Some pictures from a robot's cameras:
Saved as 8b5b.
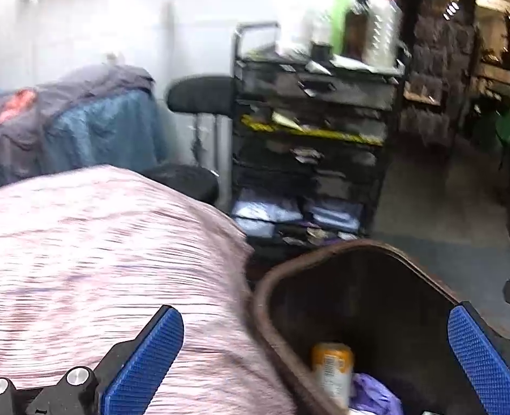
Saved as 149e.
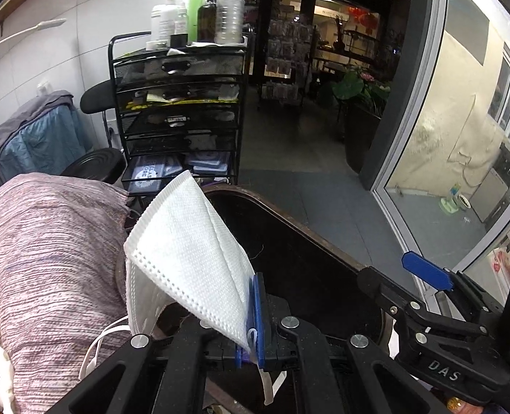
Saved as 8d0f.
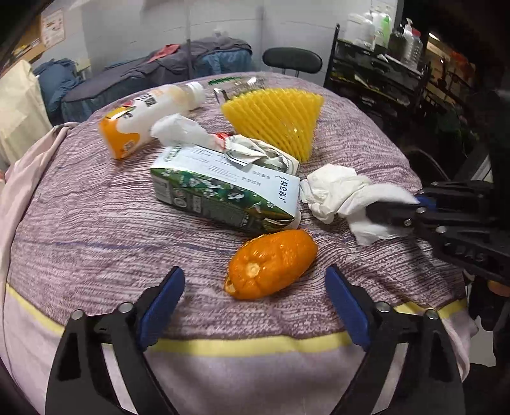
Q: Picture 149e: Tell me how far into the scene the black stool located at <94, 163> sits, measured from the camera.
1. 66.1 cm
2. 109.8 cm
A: 1.
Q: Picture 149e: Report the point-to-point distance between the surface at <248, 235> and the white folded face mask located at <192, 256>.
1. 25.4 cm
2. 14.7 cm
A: 1.
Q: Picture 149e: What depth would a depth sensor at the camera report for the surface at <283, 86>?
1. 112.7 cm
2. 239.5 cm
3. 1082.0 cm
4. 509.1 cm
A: 2.
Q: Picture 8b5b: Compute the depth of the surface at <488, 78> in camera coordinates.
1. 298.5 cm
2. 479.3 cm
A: 1.
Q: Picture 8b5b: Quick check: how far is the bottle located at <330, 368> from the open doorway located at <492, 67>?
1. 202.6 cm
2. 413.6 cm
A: 2.
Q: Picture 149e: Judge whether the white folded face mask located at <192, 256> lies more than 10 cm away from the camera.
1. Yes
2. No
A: 2.
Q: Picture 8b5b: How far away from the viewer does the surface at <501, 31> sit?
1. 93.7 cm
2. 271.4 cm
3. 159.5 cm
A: 2.
